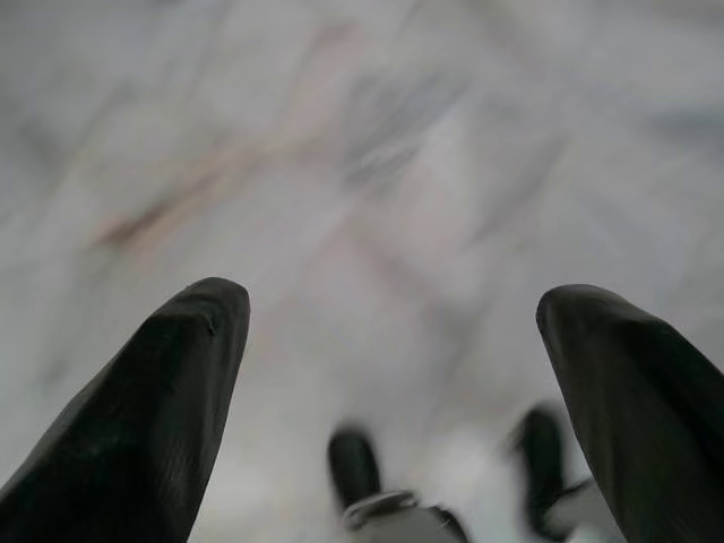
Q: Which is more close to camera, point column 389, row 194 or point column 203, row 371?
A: Point column 203, row 371.
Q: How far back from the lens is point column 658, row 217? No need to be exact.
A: Roughly 85 cm.
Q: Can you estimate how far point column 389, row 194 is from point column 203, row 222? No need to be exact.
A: Roughly 32 cm.
